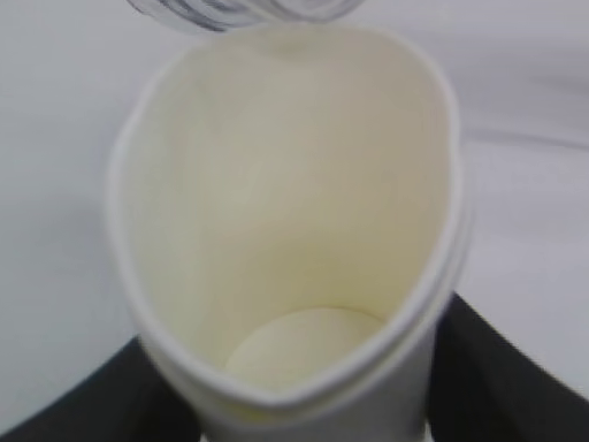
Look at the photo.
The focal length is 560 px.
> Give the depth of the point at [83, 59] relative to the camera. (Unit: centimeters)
I'd estimate 34.7 centimeters.
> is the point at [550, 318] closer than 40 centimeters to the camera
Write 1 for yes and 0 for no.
1
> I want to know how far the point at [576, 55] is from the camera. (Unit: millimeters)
About 358 millimeters from the camera.
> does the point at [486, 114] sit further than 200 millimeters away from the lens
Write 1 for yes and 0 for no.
1
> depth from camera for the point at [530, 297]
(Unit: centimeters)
Around 22.4 centimeters.
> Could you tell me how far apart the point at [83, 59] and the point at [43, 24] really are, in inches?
They're about 2.2 inches apart.
